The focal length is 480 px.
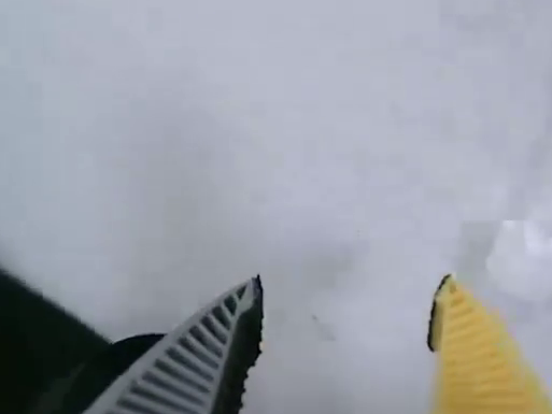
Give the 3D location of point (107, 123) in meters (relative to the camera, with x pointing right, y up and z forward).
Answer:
(-0.078, 0.039, 0.233)

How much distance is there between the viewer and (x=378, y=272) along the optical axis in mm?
190

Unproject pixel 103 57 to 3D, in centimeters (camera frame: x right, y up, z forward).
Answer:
(-7.6, 6.6, 22.3)

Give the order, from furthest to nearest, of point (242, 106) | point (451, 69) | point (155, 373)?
point (242, 106) → point (451, 69) → point (155, 373)

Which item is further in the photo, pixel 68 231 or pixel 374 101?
pixel 68 231

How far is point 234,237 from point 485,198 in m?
0.106

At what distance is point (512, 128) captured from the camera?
155 mm

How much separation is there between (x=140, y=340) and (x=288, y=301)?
82mm

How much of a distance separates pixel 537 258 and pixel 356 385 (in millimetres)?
93

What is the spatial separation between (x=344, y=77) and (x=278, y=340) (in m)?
0.119

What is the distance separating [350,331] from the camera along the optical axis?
0.663ft

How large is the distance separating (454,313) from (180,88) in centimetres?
14.9

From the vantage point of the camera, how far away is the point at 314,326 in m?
0.209

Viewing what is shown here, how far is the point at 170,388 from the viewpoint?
3.51 inches

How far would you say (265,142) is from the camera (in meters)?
0.198

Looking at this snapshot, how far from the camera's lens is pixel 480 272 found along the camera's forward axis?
17.2 centimetres

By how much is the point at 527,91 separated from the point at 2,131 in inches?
9.90

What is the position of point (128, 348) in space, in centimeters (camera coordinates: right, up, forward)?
(-7.1, -6.9, 23.8)

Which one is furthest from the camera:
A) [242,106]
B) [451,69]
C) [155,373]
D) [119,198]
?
[119,198]

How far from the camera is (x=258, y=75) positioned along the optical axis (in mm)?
191

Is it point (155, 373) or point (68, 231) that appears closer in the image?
point (155, 373)

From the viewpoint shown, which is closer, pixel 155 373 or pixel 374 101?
pixel 155 373

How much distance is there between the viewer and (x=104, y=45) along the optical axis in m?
0.221
